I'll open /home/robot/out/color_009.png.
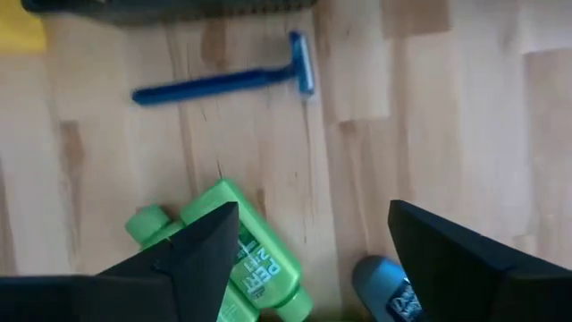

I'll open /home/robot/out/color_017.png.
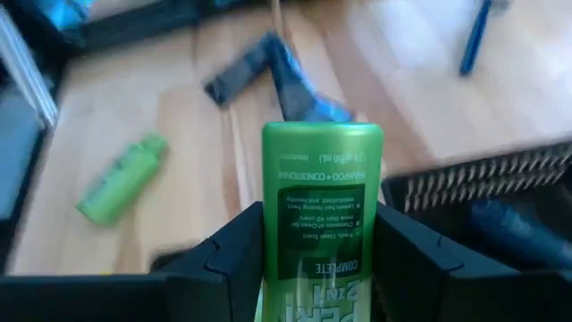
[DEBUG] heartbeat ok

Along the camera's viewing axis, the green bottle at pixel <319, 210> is 0.08 meters out.
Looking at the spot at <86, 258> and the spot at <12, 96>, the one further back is the spot at <12, 96>.
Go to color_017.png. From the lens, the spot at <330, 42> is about 0.34 meters away.
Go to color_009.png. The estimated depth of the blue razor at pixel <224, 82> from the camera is 0.18 meters.
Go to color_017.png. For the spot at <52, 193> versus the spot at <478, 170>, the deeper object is the spot at <52, 193>.
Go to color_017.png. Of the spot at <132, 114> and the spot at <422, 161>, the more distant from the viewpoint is the spot at <132, 114>.
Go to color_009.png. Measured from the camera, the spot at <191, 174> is 0.19 meters away.
